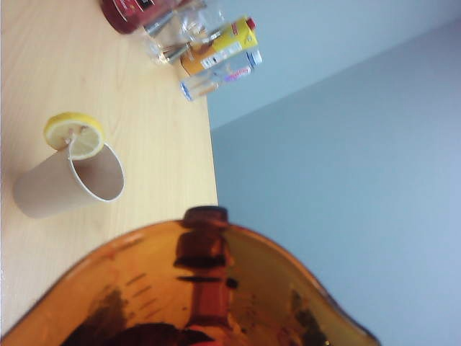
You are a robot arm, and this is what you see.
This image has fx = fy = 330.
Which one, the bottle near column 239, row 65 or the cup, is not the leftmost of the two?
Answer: The bottle
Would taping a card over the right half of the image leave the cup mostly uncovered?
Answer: Yes
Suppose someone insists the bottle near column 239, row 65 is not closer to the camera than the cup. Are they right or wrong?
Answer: Right
